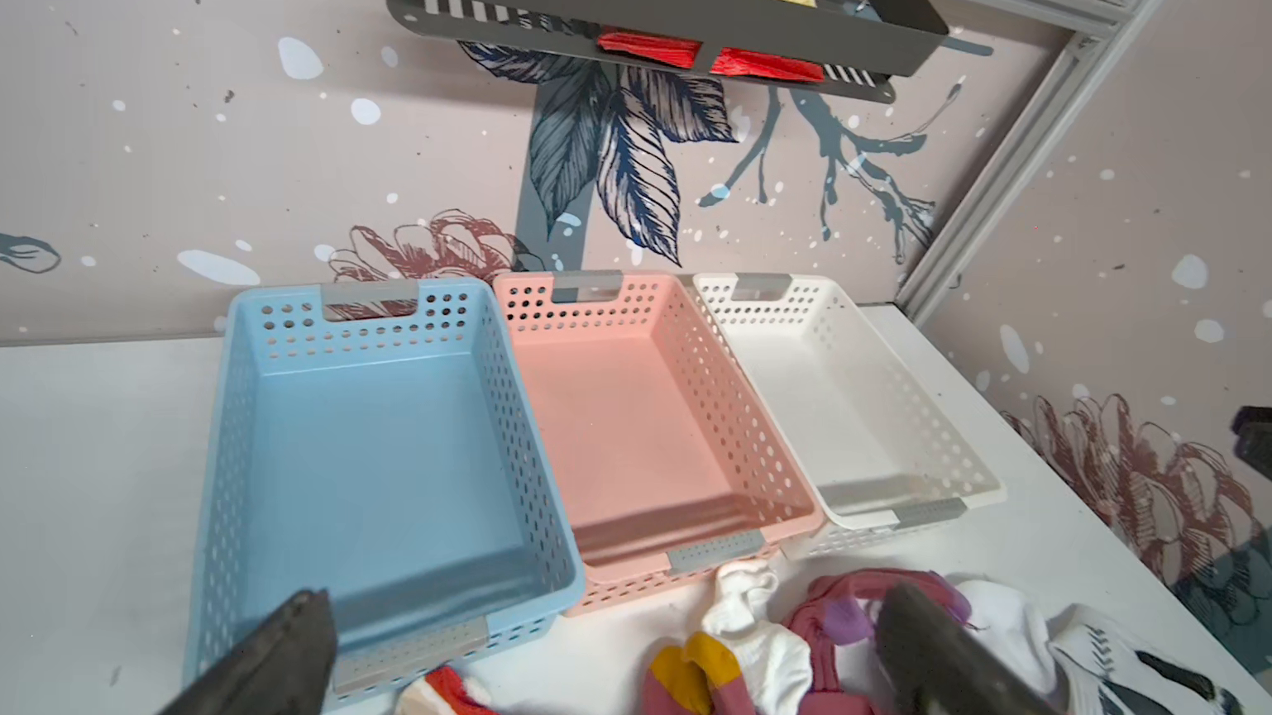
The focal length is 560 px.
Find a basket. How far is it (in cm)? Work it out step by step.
Pixel: (378, 482)
Edge pixels: (374, 283), (385, 687)
Size in the image = √((385 - 374)² + (687 - 283)²) = 404 px
Physical size ≈ 29.9 cm
Depth = focal length · physical size / size in the image = 560 · 29.9 / 404 = 41.4 cm
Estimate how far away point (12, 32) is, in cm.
37.9
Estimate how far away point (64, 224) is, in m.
0.457
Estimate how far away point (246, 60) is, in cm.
43.7
